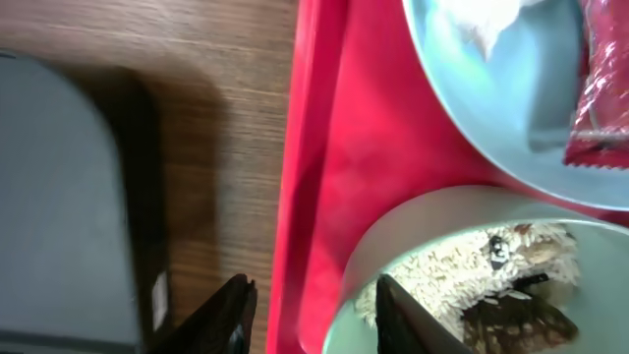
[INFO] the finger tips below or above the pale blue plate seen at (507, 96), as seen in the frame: below
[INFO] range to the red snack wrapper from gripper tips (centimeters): 11.0
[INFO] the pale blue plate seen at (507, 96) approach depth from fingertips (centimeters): 4.4
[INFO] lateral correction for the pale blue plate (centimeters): right: 7.0
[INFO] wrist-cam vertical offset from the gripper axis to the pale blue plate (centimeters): up: 4.9
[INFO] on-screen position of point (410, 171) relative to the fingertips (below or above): above
